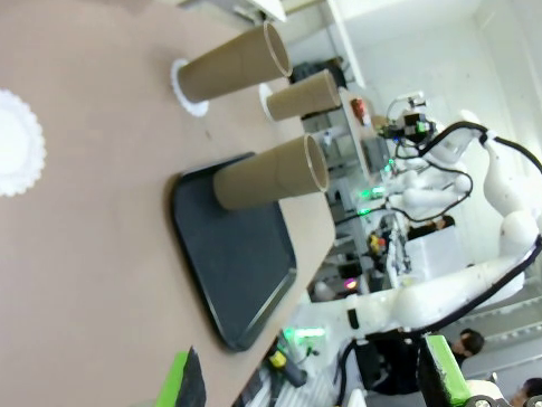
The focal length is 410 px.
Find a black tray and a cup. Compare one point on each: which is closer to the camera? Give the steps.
Black tray: at (238, 251), depth: about 63.5 cm
Cup: at (289, 170), depth: about 55.6 cm
Compare the depths: 55.6 < 63.5
Closer: cup
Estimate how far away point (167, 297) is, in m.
0.45
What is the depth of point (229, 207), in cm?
62.1
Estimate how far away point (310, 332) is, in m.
1.05
